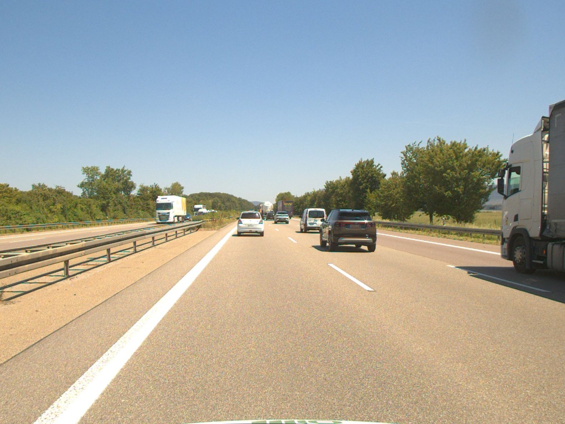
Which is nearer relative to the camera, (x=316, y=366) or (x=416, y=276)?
(x=316, y=366)

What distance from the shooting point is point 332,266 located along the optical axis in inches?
644

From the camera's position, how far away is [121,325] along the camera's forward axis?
298 inches

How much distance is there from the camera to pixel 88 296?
10034mm

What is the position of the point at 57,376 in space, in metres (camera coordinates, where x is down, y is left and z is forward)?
(1.45, 2.09, 5.24)

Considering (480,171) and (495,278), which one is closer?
(495,278)

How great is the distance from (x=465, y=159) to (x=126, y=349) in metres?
48.9

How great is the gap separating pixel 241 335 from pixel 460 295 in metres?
5.48

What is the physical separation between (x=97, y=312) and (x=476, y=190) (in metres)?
46.6

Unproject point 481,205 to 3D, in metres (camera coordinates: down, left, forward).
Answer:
(-0.56, -18.06, 52.24)

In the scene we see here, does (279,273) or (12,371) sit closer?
(12,371)

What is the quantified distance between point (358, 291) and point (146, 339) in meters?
5.45

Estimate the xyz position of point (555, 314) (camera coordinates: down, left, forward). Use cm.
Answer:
(153, -425, 903)

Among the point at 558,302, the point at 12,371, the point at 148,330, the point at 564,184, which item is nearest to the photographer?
the point at 12,371

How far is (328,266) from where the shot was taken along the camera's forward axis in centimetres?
1635

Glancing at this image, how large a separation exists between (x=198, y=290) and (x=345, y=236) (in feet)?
36.3

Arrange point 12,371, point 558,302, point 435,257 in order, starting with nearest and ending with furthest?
point 12,371, point 558,302, point 435,257

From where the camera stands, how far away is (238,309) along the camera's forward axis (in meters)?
9.01

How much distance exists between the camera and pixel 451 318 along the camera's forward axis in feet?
28.0

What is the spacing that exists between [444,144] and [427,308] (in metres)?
48.8

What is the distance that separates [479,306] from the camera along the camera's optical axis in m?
9.63

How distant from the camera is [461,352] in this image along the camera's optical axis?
645 centimetres

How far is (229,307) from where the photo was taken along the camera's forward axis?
9.15 meters
